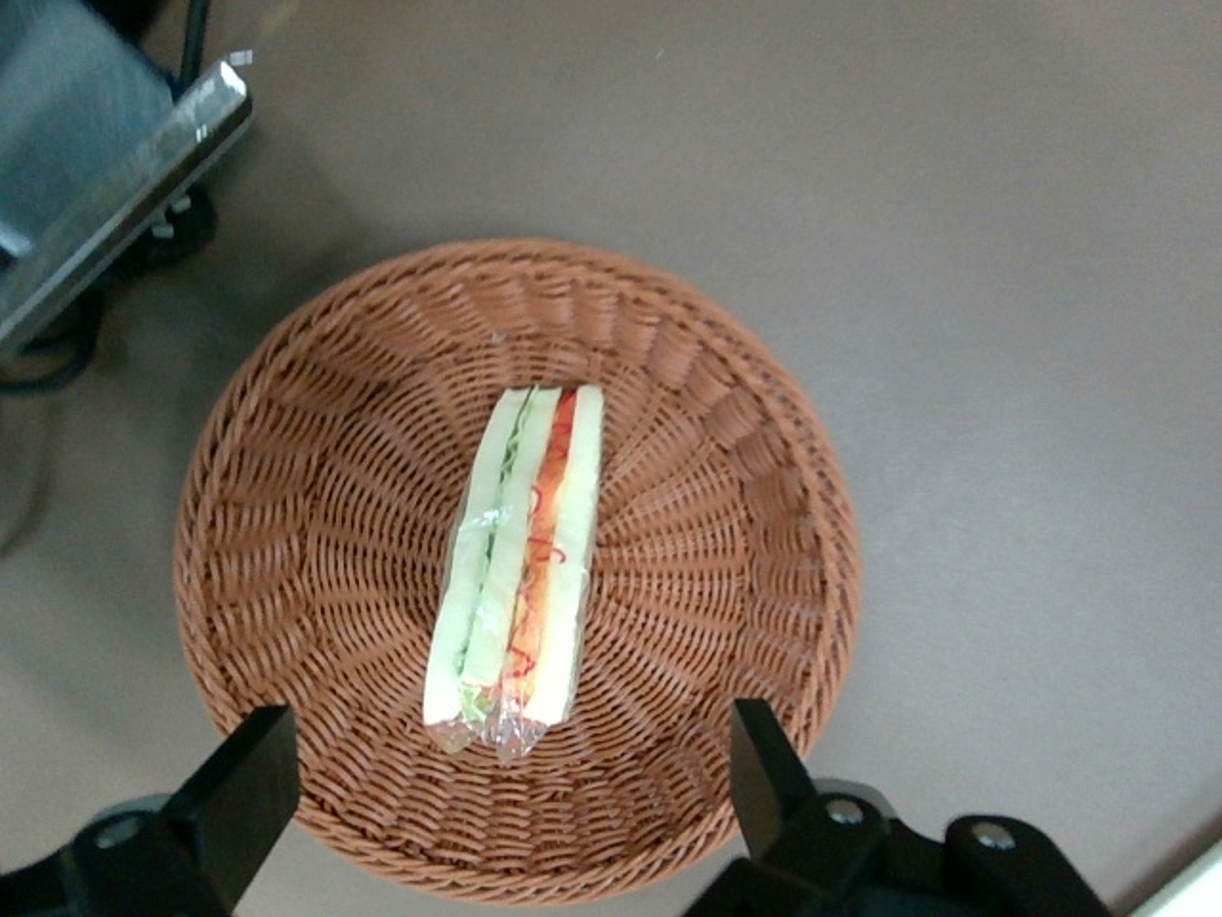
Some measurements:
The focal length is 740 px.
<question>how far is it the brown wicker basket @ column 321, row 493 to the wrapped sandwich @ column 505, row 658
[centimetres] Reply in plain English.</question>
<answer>Straight-line distance, the brown wicker basket @ column 321, row 493 to the wrapped sandwich @ column 505, row 658: 15.3 centimeters.</answer>
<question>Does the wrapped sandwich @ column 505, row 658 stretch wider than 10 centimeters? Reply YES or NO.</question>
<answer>NO.</answer>
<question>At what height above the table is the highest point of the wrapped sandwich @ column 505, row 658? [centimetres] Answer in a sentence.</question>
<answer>The top of the wrapped sandwich @ column 505, row 658 is 12.9 centimeters above the table.</answer>
